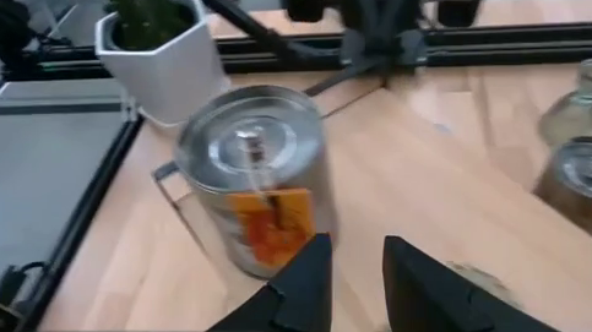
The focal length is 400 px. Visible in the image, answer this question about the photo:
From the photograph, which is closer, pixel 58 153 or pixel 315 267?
pixel 315 267

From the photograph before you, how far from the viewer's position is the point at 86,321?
406 millimetres

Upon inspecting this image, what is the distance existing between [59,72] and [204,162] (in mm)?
644

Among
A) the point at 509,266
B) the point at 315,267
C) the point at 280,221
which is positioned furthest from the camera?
the point at 509,266

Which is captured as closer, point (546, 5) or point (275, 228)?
point (275, 228)

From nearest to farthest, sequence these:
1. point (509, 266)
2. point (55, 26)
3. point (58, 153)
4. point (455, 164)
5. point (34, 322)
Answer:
1. point (509, 266)
2. point (455, 164)
3. point (34, 322)
4. point (58, 153)
5. point (55, 26)

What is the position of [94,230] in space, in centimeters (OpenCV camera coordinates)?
(-23.6, 7.7, 48.3)

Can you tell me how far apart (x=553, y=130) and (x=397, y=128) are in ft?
0.901

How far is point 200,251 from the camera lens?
43.8 centimetres

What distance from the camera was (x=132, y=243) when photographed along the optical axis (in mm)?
461

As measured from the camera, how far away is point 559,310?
7.97 inches

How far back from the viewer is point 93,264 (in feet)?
1.482

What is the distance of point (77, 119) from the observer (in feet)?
6.714

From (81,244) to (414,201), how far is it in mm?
395

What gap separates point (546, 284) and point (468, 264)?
4.3 cm

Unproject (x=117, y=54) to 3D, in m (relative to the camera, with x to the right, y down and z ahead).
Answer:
(-0.201, -0.125, 0.470)

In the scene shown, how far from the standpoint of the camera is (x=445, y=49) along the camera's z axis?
1.938ft

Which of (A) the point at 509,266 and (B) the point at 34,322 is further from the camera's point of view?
(B) the point at 34,322

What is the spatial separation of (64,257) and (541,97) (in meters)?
0.623

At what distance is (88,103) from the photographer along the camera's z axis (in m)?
2.127

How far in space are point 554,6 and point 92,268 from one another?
2.554 ft

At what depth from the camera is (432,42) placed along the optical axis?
60.7 centimetres

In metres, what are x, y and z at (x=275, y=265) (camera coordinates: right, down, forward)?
(-0.010, 0.051, 0.204)
